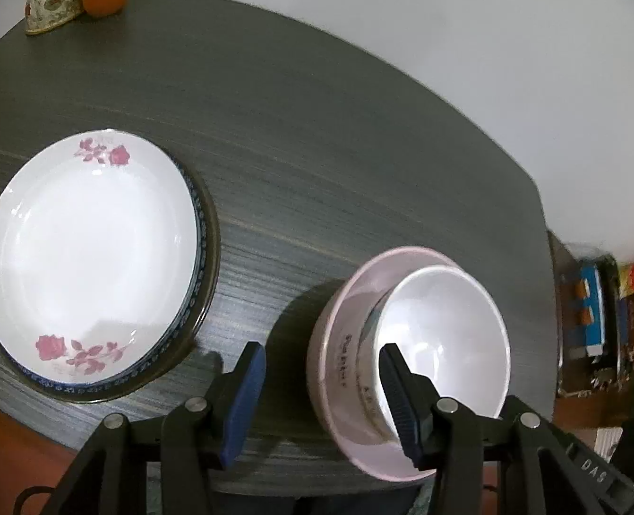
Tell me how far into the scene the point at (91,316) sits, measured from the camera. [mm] It's roughly 137 millimeters from the lens.
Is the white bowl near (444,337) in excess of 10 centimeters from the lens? Yes
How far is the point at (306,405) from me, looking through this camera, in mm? The depth is 194 millimeters.
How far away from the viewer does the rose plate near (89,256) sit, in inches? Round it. It's about 6 inches away.
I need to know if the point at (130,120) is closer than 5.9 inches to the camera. No
